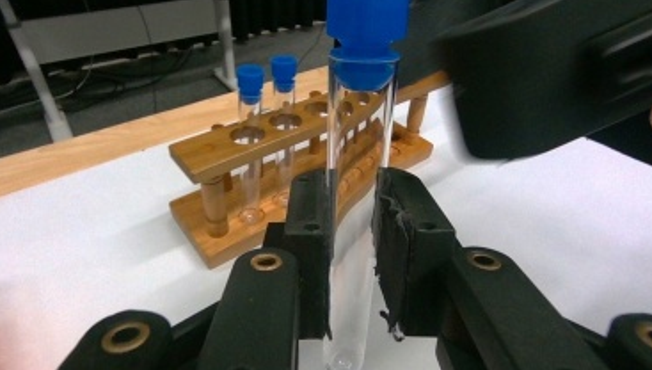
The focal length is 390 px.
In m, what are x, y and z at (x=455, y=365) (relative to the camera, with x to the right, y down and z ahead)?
(0.023, 0.032, 0.069)

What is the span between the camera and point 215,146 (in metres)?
0.235

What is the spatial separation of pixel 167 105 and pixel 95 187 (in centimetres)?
148.3

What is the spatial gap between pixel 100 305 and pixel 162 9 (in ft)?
5.218

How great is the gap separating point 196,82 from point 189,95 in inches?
5.39

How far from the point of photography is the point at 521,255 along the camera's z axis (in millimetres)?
295

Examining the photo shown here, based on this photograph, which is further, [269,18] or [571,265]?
[269,18]

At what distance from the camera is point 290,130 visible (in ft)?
0.838

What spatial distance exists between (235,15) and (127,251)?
7.177 ft

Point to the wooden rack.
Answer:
(301,166)

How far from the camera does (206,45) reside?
2195mm

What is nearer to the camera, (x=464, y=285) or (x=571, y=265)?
(x=464, y=285)

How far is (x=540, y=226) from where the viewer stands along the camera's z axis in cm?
32.1

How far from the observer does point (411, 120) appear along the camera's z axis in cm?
36.6

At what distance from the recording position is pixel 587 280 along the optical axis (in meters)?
0.280

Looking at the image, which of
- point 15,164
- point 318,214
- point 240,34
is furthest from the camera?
point 240,34

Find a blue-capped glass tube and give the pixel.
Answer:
(356, 216)

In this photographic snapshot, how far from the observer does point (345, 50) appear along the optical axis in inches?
2.63

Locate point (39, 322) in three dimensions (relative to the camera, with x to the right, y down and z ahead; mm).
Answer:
(-175, 84, 228)
